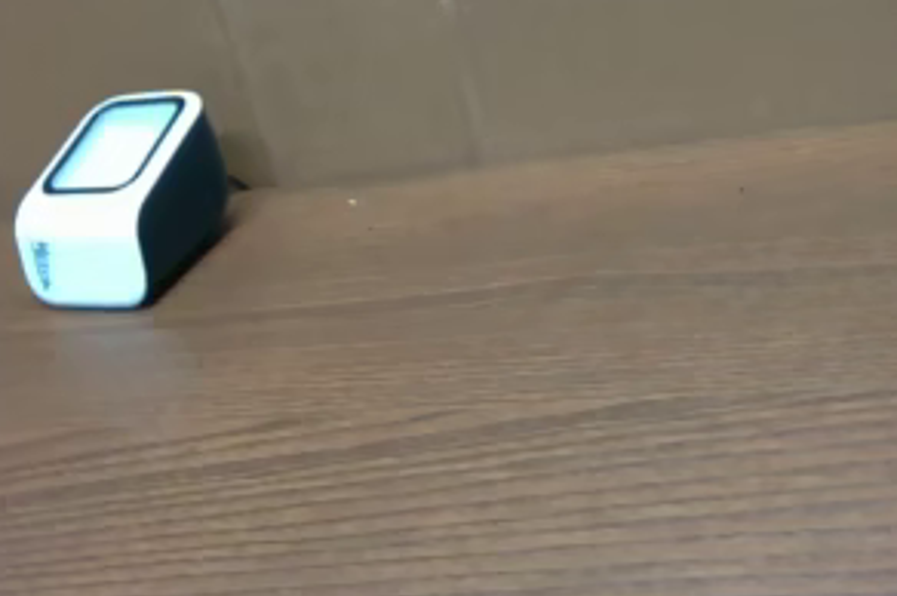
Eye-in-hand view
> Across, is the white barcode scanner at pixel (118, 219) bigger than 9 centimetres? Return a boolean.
true
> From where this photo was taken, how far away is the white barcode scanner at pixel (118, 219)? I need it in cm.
55.2
